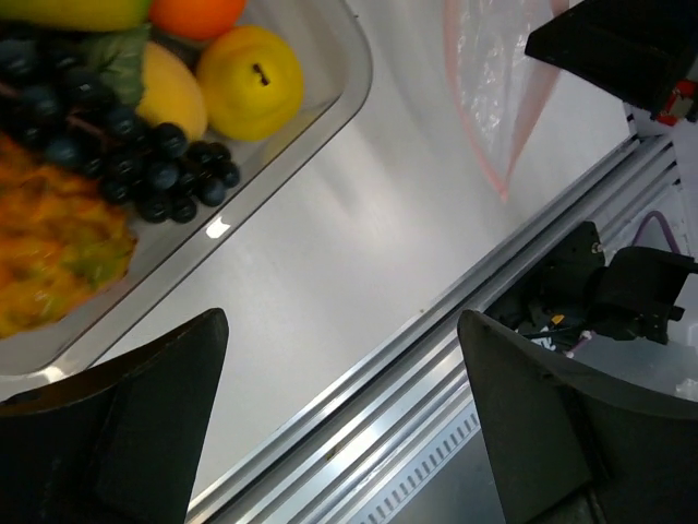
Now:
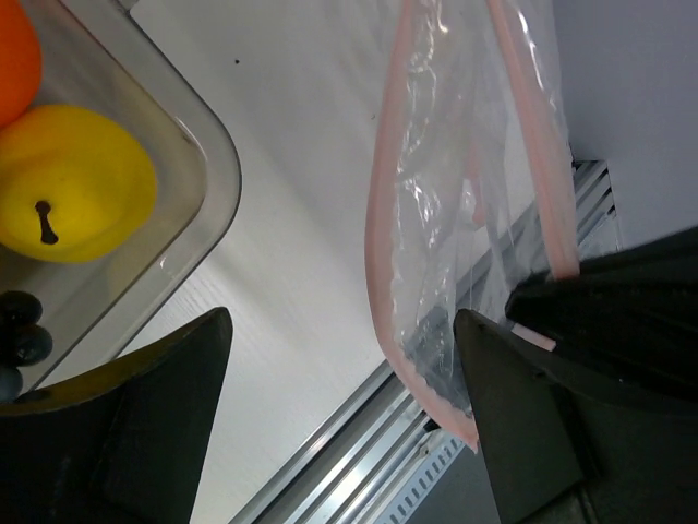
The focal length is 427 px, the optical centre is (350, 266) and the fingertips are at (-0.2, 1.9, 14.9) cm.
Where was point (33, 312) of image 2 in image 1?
[228, 158]
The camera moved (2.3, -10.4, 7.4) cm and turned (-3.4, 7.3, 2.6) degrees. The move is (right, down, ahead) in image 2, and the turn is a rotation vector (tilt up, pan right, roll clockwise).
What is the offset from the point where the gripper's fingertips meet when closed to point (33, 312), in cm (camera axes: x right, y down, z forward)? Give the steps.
Same point in image 1: (228, 158)
Lens distortion: small
Without the rotation = (228, 158) rotated by (3.4, -7.3, -2.6) degrees = (158, 132)
Parallax in y = 132 - 312 = -180 px
Pixels from centre = 132 - 266 = -134 px
Depth = (focal length · move down - pixels from centre · move ahead) / parallax = (427 · (-10.4) - (-134) · 7.4) / (-180) = (-4440.8 - (-991.6)) / (-180) = -3449.2 / (-180) = 19.2 cm
Right of the camera ≈ -14.5 cm
Down from the camera ≈ 2.1 cm
From the fingertips = (right, down, depth) - fingertips = (-14.5, 2.1, 19.2) - (-0.2, 1.9, 14.9) = (-14.3, 0.2, 4.3) cm
Would closing now pinch that exact spot? no
